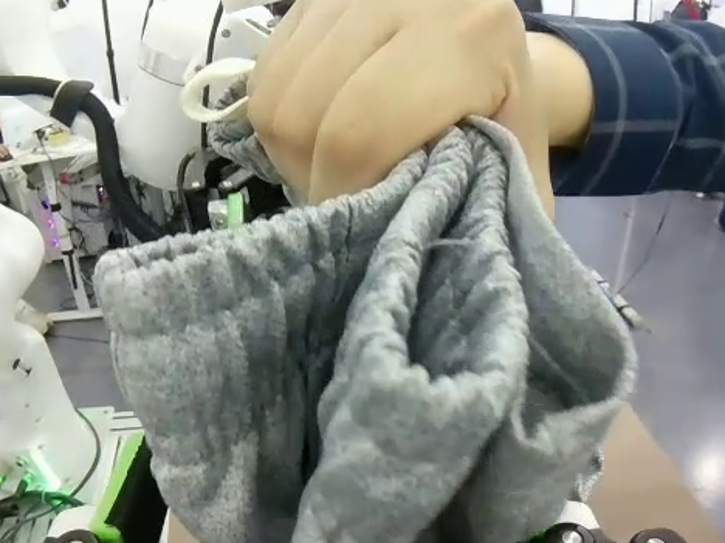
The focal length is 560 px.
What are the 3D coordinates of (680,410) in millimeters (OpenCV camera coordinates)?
(1205, 515, 1840)

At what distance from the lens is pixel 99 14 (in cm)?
207.3

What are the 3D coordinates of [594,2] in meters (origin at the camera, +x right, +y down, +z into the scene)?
(2.318, -2.665, 4.811)

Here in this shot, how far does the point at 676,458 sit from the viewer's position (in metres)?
1.644

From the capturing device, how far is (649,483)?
0.567 metres

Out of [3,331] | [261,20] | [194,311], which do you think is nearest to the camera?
[194,311]

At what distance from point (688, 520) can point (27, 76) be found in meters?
0.823

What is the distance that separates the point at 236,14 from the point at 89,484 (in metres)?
0.721

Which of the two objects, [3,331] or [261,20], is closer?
[261,20]

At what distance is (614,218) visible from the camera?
129.10 inches

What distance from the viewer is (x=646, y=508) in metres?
0.538

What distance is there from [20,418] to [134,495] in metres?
0.709

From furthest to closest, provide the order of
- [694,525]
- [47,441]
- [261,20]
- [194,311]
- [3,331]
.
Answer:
[47,441], [3,331], [694,525], [261,20], [194,311]

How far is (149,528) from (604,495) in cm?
58.6

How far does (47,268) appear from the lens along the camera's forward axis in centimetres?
276.6

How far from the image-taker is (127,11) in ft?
7.529

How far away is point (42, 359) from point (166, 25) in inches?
21.11

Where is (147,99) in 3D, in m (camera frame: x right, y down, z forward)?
(-0.155, -0.126, 0.376)

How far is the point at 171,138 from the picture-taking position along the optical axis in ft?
1.257

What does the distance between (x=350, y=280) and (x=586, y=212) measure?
3576 mm

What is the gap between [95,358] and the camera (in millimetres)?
2148
